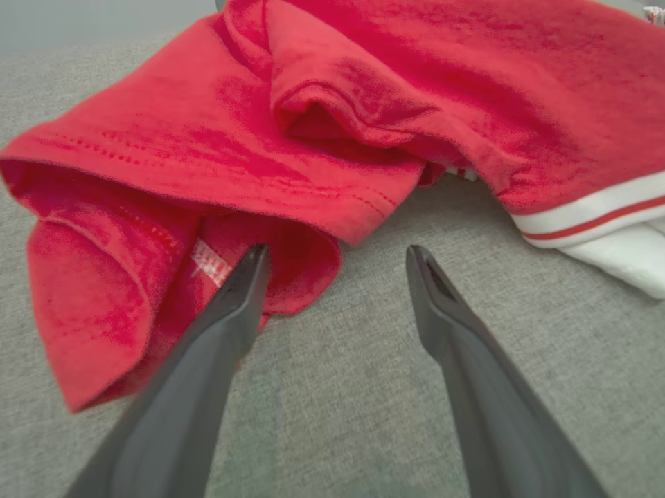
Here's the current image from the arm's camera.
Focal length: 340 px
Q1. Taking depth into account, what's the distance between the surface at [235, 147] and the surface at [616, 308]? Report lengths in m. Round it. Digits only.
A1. 0.16

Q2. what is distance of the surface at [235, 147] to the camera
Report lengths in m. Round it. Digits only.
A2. 0.10

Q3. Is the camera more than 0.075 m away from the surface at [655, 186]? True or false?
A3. true

